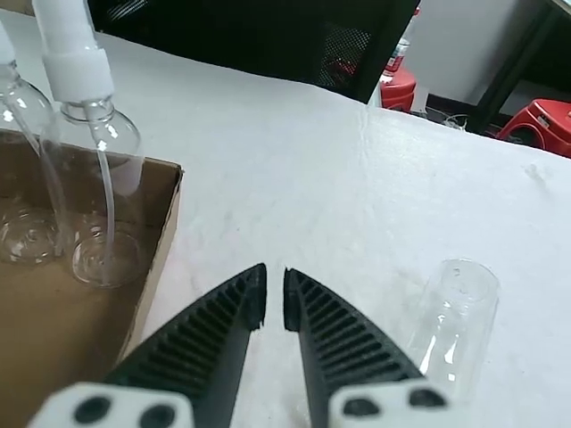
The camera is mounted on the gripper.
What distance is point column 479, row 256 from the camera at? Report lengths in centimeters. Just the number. 31.1
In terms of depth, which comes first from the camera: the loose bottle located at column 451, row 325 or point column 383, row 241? loose bottle located at column 451, row 325
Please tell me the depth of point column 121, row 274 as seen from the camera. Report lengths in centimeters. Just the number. 21.8
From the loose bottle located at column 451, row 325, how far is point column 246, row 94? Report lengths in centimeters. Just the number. 28.2
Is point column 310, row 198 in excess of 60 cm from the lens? No.
